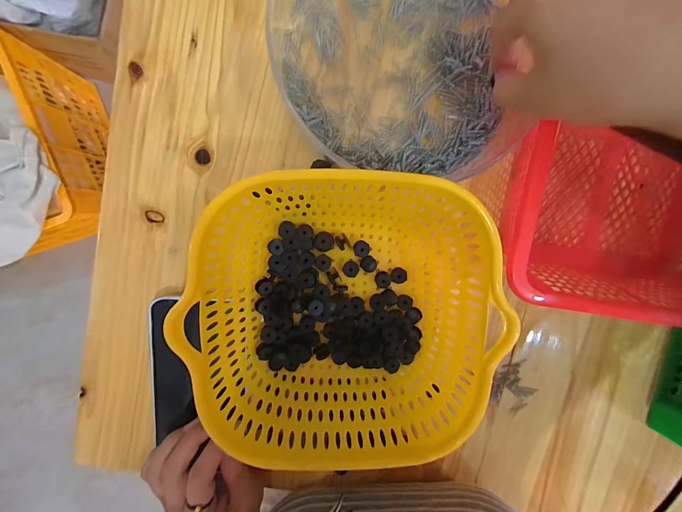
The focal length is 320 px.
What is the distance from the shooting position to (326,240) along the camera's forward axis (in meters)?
0.260

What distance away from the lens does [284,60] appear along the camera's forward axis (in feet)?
0.814

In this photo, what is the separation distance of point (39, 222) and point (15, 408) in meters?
0.862

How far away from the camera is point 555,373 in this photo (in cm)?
30.4

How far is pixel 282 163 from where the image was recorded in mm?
265

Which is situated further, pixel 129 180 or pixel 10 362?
pixel 10 362

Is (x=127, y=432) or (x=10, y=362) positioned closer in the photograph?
(x=127, y=432)

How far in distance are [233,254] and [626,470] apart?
16.88 inches

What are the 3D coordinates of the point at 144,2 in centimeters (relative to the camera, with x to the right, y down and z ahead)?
(-14.8, -19.2, 23.9)

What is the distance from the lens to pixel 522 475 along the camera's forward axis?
1.035ft

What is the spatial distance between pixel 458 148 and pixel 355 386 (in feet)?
0.719

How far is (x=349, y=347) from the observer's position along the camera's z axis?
0.900 ft

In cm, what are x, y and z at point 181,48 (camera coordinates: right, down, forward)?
(-12.5, -16.1, 24.6)

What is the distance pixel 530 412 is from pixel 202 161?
0.380 m

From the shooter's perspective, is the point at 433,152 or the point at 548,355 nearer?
the point at 433,152

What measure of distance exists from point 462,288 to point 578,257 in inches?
5.55

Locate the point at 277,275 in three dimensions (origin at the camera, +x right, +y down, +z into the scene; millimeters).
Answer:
(-53, 16, 265)

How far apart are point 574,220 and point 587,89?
0.590ft

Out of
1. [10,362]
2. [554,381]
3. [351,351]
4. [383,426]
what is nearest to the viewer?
[383,426]

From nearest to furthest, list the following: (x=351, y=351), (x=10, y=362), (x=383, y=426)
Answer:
(x=383, y=426)
(x=351, y=351)
(x=10, y=362)

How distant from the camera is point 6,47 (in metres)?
0.650

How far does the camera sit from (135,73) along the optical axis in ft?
0.808

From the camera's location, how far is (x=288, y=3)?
9.64 inches
